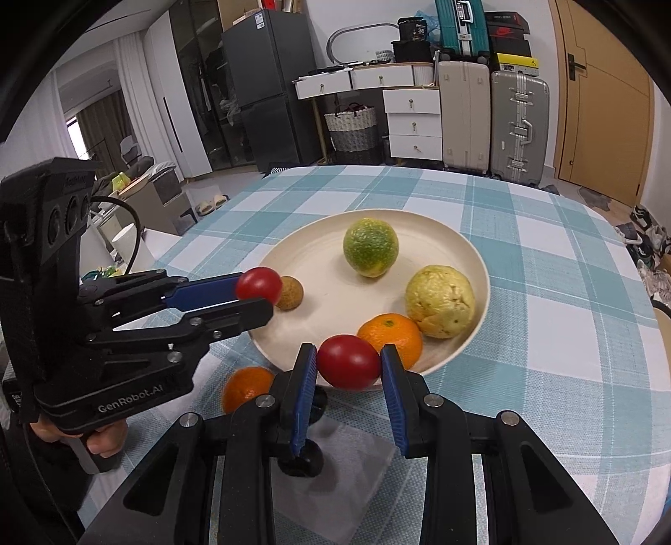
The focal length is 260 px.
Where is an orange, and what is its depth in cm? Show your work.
Position in the image: (397, 330)
Opposite edges: (369, 320), (421, 352)
Size in pixels = √((421 − 369)² + (352 − 320)²) = 61 px
Actual size ≈ 3.6 cm
Distance = focal length × actual size / size in pixels = 260 × 3.6 / 61 = 15.3 cm
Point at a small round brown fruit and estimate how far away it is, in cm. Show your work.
Position in the image: (292, 290)
Opposite edges: (288, 310), (293, 278)
Size in pixels = √((293 − 288)² + (310 − 278)²) = 32 px
Actual size ≈ 2.7 cm
Distance = focal length × actual size / size in pixels = 260 × 2.7 / 32 = 21.9 cm
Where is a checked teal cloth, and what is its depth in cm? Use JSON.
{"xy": [562, 266], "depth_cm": 20.1}
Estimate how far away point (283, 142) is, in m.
1.73
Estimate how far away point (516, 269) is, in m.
0.21
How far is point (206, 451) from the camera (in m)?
0.06
